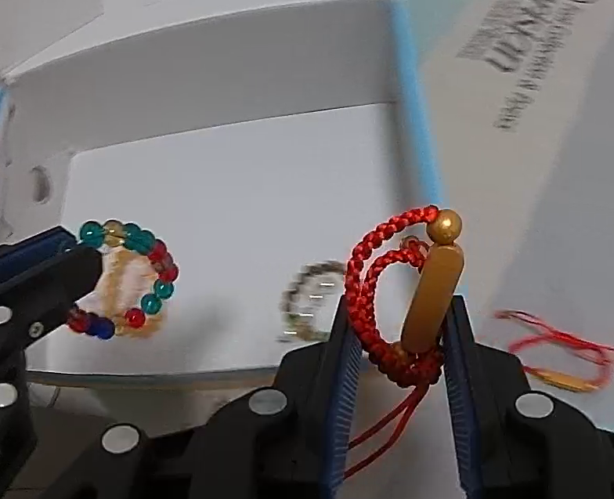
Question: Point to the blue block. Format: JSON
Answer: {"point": null}

Question: what depth is the open white cardboard box at x=236, y=185 at
I need it in cm. Format: JSON
Answer: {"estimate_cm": 39.0}

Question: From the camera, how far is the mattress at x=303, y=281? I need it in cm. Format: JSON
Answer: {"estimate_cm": null}

Question: How far is point x=511, y=238 from me, looking through this camera? I need it in cm. Format: JSON
Answer: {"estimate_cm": 33.4}

